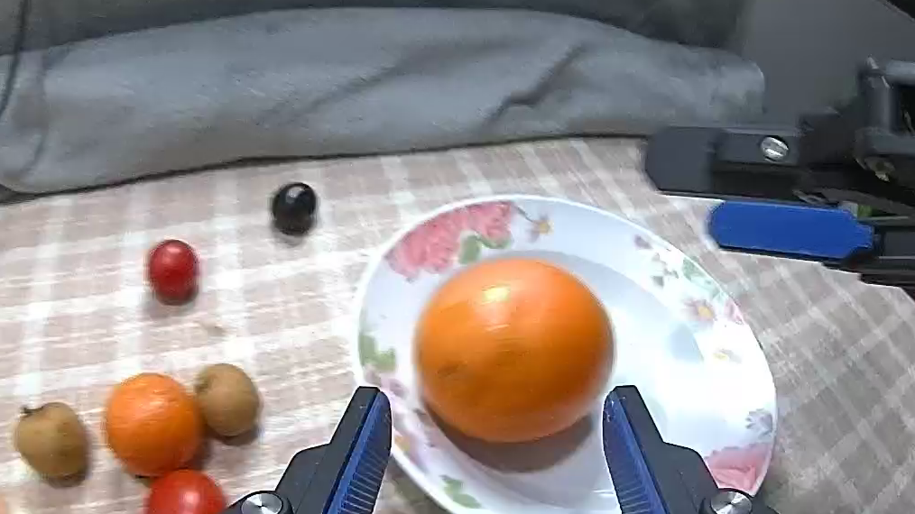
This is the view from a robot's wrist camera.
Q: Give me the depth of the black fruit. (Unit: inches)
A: 10.0 inches
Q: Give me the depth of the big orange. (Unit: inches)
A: 6.4 inches
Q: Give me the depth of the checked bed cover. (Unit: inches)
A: 7.5 inches
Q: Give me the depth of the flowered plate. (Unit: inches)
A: 8.7 inches
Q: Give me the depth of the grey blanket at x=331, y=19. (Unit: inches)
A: 11.6 inches
